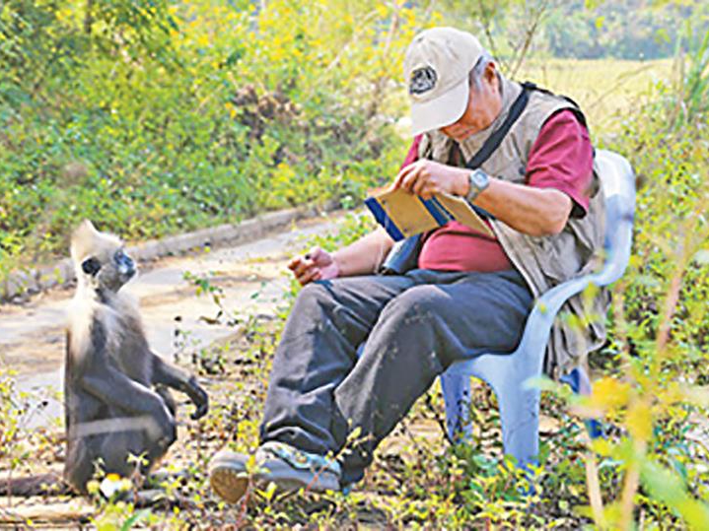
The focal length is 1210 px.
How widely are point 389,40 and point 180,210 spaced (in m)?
6.37

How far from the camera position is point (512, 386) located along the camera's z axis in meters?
3.50

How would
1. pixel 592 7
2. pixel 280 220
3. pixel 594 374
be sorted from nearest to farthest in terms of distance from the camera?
pixel 594 374 < pixel 592 7 < pixel 280 220

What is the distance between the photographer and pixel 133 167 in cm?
1102

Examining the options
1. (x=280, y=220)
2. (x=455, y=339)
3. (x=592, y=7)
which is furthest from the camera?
(x=280, y=220)

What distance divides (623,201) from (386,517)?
1.30 meters

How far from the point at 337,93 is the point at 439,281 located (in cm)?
1234

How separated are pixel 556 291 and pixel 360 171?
36.6ft

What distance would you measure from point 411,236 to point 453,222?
216 millimetres

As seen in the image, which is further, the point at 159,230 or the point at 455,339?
the point at 159,230

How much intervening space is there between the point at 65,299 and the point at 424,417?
13.4ft

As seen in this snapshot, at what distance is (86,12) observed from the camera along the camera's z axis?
37.2 feet

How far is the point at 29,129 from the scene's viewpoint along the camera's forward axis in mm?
10217

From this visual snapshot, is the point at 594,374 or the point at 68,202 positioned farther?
the point at 68,202

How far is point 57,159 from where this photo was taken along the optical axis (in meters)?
9.89

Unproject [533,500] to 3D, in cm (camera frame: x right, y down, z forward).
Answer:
(45, 60, 306)

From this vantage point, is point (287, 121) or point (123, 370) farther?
point (287, 121)

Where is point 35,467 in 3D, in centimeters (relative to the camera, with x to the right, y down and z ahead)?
(-111, 70, 420)

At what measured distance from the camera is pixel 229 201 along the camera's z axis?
39.8 feet

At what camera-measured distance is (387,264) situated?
4.06 meters

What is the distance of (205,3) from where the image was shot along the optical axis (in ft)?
45.1

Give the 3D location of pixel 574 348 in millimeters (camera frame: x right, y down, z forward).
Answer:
(652, 245, 3590)

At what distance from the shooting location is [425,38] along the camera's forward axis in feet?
12.4
